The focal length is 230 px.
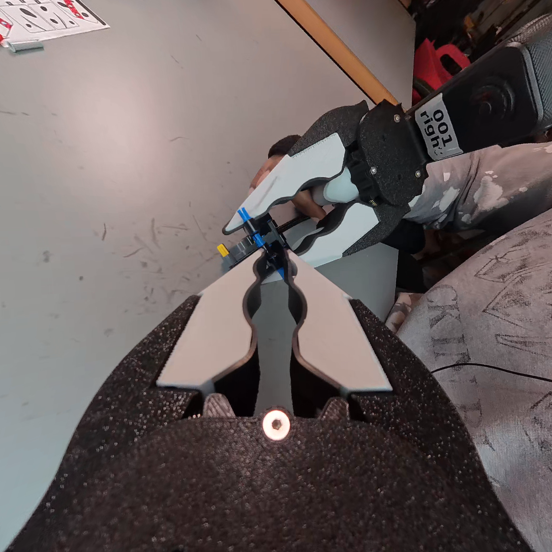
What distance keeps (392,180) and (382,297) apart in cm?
17.2

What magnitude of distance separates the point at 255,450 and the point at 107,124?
0.268 metres

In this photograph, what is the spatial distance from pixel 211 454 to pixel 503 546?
53mm

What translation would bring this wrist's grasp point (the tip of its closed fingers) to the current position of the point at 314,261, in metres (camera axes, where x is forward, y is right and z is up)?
(0.011, 0.028, -0.004)

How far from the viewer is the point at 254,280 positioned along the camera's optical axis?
10.6cm

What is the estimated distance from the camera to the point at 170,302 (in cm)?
17.5

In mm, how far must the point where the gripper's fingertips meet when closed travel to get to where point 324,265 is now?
131

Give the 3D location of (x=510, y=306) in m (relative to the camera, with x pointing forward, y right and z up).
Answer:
(0.195, 0.197, -0.026)

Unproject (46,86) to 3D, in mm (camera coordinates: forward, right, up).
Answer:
(187, -185, 153)

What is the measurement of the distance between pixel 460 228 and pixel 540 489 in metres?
0.303

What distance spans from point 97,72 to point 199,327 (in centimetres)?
28.2

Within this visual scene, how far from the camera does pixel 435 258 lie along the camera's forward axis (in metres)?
0.737

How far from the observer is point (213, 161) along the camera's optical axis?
0.805 feet

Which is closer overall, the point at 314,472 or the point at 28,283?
the point at 314,472

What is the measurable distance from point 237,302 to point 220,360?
0.090 ft

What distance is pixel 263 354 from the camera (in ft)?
0.646

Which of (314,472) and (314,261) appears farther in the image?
(314,261)

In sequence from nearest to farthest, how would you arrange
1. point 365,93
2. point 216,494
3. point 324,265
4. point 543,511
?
point 216,494 → point 543,511 → point 324,265 → point 365,93

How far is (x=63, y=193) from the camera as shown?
0.545ft

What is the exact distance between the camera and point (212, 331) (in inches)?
3.15

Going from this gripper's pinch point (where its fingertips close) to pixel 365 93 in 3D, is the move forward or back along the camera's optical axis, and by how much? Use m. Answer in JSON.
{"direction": "forward", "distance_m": 0.386}

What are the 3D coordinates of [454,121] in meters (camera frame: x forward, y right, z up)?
(0.142, 0.110, 0.095)

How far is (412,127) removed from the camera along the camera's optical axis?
17.4 centimetres

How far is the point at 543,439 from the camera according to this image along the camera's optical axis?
14.2 centimetres

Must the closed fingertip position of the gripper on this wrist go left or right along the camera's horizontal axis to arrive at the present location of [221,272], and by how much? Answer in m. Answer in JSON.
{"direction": "left", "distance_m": 0.048}

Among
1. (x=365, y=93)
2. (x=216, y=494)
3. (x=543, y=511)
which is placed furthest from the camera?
(x=365, y=93)

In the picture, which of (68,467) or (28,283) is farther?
(28,283)
